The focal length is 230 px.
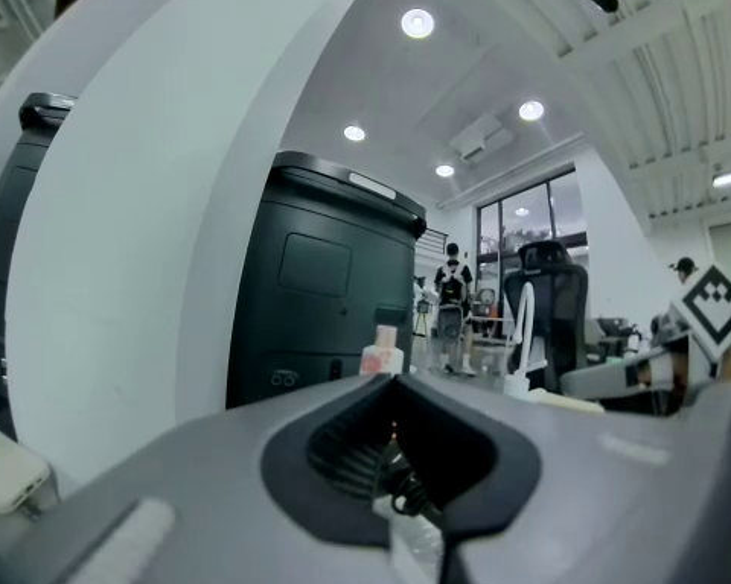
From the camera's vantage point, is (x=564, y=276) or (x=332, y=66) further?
(x=332, y=66)

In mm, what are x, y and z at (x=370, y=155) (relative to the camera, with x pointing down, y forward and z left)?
(-3961, 5964, -100)

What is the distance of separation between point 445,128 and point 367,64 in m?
2.453

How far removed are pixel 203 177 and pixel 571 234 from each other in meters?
6.263

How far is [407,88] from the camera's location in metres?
3.860

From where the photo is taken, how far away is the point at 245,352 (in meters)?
0.456

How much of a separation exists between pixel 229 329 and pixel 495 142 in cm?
660.1

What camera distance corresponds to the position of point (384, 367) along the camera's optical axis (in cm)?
34.1

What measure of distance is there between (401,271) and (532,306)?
1.183 ft

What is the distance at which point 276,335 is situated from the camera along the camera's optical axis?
477 mm

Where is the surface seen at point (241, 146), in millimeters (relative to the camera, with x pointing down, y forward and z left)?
(-144, 193, 131)

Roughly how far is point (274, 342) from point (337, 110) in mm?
6209

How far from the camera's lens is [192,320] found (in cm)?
18.4

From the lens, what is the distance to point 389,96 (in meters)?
4.124

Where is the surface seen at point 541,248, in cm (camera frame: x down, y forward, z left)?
(-21.1, 100.6, -93.6)

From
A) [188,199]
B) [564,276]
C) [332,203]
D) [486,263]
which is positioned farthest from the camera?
[486,263]

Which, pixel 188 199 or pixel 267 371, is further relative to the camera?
pixel 267 371

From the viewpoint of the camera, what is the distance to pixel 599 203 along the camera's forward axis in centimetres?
314.9

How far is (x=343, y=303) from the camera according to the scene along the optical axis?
54.0 centimetres

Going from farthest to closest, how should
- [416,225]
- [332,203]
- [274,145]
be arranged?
1. [416,225]
2. [332,203]
3. [274,145]

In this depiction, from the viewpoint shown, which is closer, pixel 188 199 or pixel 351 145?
pixel 188 199

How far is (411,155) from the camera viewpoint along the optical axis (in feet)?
18.921

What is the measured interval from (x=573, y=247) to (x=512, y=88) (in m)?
3.822
